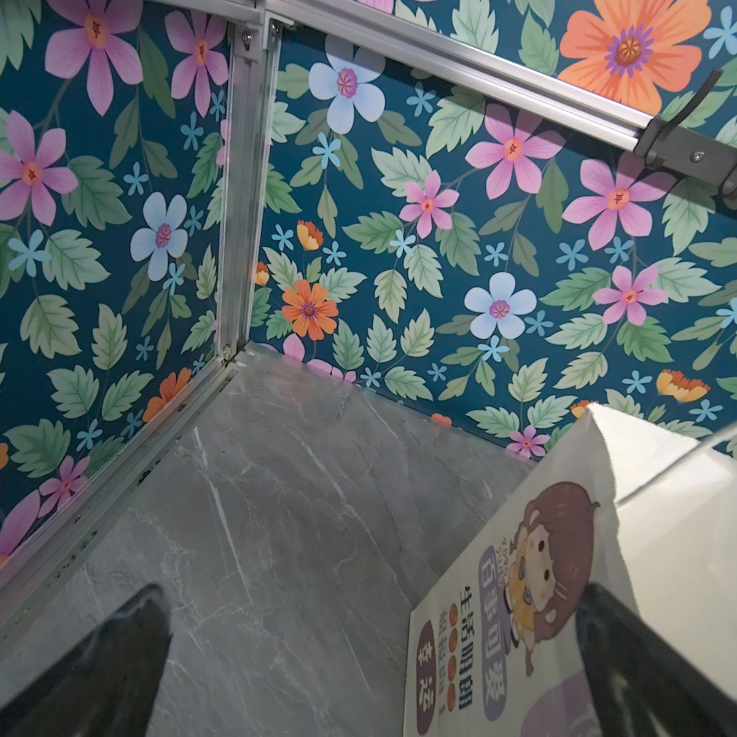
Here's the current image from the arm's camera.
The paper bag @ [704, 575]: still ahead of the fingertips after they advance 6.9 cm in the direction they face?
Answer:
yes
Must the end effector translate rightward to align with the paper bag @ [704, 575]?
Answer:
yes
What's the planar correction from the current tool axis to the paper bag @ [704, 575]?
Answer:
right: 19.7 cm, down: 12.1 cm
